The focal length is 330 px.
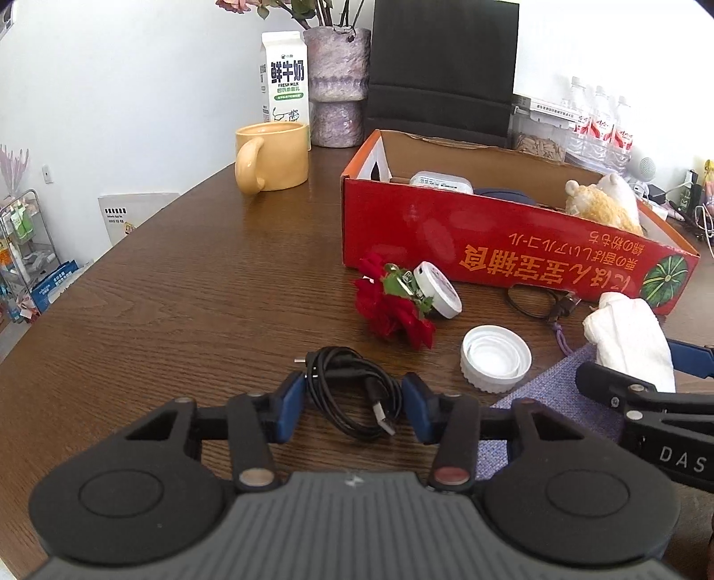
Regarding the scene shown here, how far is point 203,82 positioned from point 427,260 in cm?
76.8

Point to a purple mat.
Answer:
(558, 402)

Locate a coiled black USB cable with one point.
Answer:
(344,370)

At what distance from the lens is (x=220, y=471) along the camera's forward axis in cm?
13.0

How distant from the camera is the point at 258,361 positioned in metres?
0.185

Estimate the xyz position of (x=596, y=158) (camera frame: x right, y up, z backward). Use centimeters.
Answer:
(50.1, 29.1, -51.3)

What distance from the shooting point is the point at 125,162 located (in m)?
0.801

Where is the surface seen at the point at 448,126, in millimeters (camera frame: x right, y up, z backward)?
(163, 304, -516)

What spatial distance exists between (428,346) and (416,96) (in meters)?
0.501

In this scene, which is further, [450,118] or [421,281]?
[450,118]

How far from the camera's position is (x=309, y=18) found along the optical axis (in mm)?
428

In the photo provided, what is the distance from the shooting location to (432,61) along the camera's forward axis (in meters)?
0.455

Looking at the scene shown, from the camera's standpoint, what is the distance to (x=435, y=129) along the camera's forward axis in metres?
0.525

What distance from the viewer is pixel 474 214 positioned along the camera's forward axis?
0.205 metres

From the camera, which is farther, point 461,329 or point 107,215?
point 107,215

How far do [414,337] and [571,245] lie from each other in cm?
13.9

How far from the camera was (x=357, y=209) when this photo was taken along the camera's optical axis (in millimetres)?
220

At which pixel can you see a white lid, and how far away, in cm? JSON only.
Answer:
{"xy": [496, 357], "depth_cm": 17.3}

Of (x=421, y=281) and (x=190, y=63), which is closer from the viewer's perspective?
(x=421, y=281)

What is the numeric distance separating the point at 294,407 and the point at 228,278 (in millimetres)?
160
